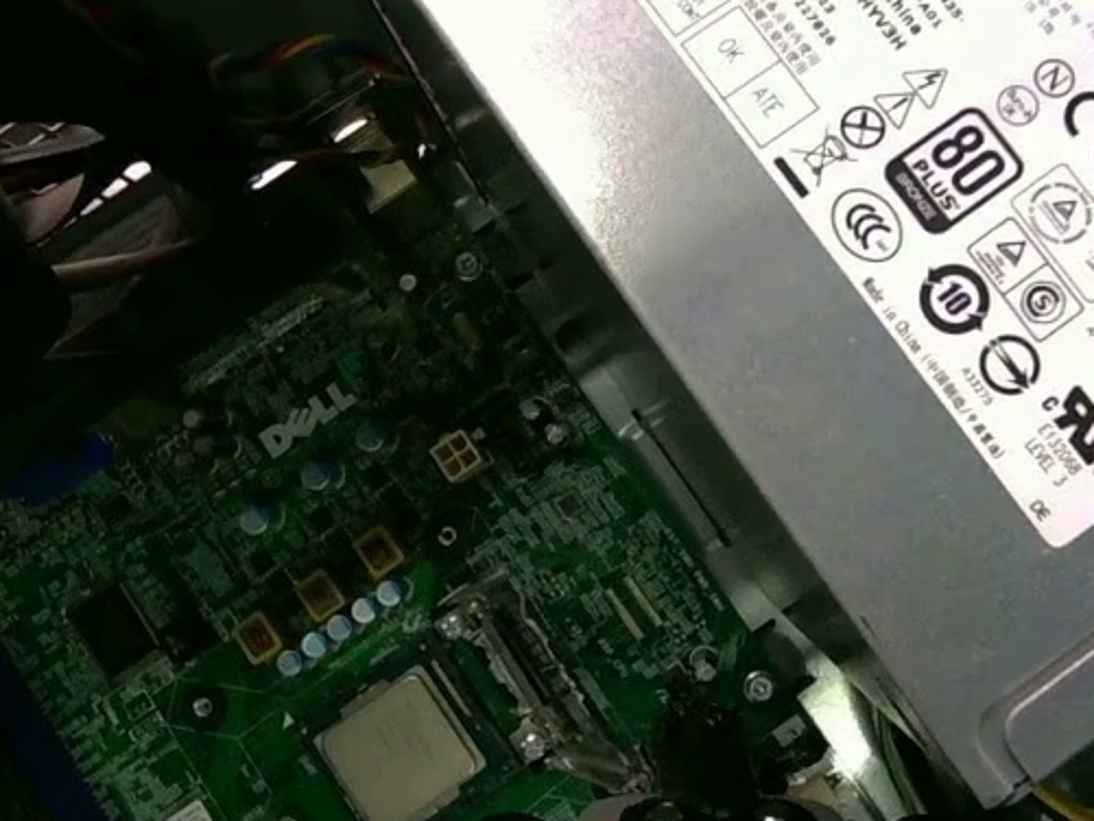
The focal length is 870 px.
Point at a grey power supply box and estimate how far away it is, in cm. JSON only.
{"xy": [950, 164], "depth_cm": 8.6}
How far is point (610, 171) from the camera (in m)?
0.086
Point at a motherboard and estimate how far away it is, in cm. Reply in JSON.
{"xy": [365, 597], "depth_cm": 21.8}
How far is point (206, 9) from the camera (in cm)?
14.3
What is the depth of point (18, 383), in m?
0.161
